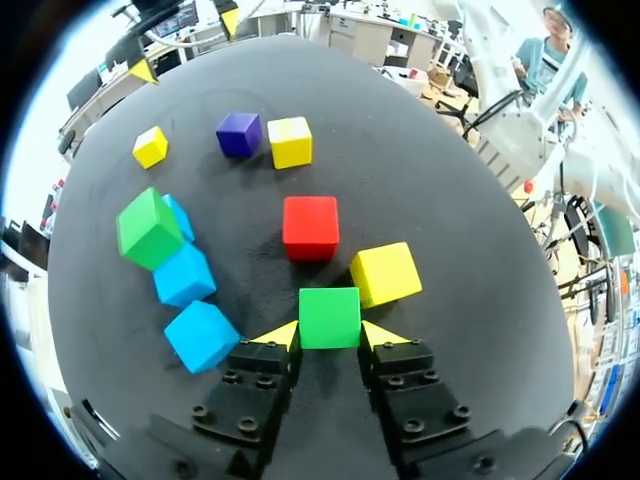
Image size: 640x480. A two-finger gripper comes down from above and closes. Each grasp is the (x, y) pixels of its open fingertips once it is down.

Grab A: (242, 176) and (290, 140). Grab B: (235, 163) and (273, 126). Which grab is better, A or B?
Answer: B

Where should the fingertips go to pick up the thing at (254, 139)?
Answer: [[208, 159], [276, 126]]

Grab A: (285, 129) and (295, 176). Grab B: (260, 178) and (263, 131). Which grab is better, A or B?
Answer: A

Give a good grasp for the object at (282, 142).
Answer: [[259, 155], [320, 145]]

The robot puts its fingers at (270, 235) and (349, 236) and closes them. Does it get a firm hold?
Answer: Yes

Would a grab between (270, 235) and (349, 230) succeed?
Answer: Yes

